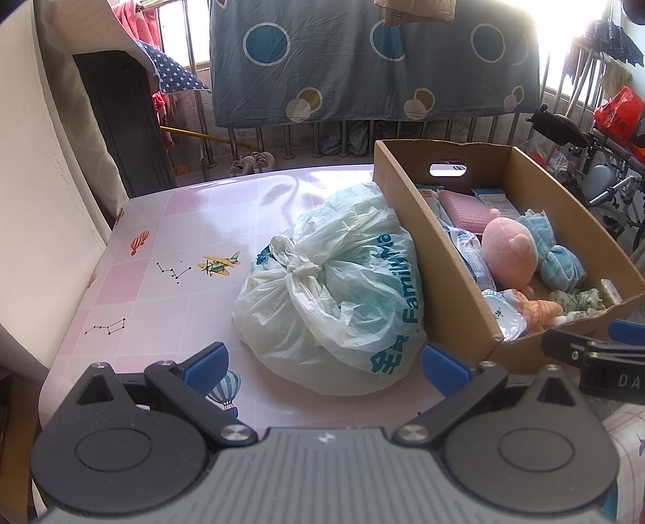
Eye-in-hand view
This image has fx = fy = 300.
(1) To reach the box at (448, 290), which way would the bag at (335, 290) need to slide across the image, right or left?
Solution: right
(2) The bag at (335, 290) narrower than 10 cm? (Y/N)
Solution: N.
